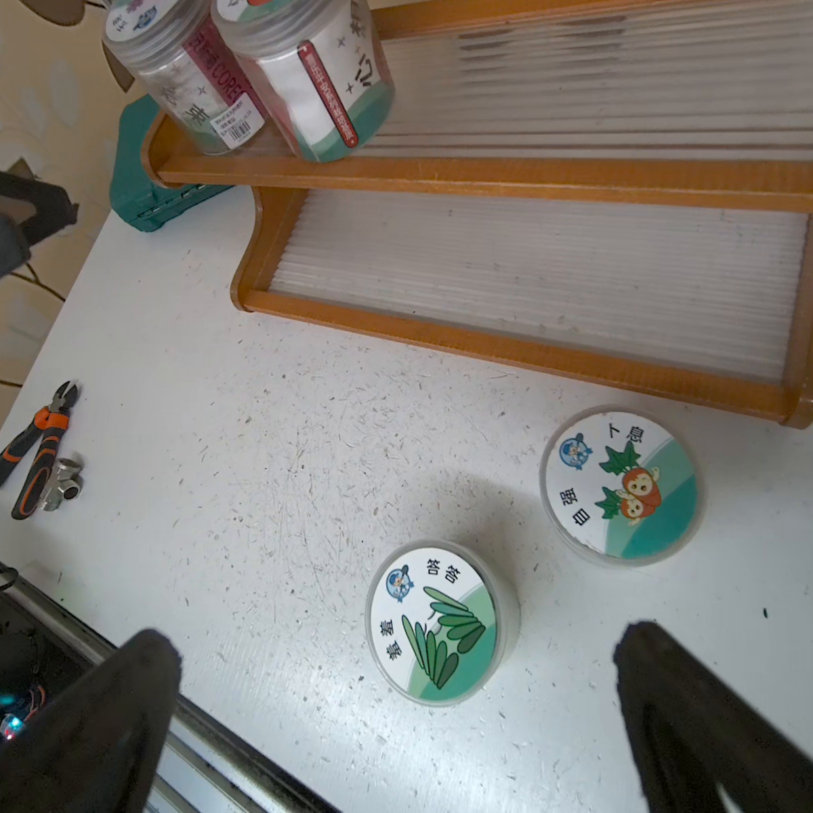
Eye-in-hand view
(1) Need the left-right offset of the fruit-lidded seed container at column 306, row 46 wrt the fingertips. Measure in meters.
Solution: left by 0.046m
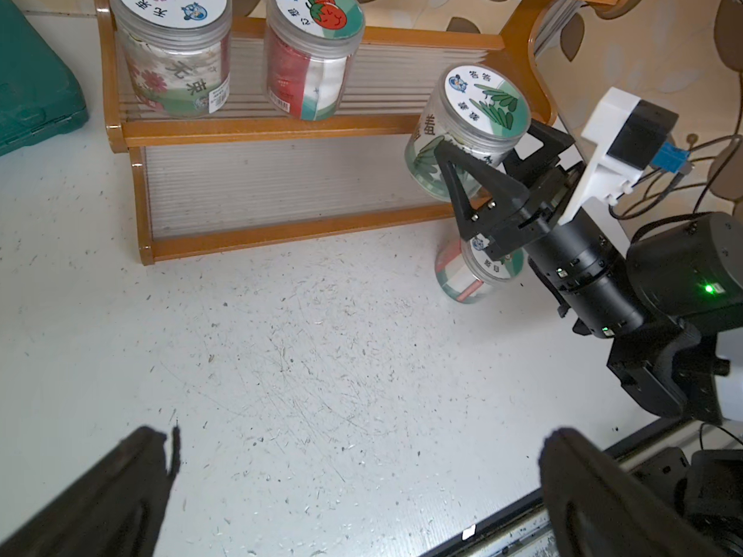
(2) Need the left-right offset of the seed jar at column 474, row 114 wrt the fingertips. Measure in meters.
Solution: right by 0.094m
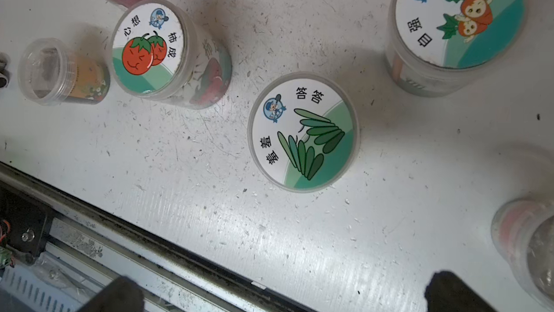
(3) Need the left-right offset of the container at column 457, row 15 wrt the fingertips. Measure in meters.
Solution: right by 0.116m
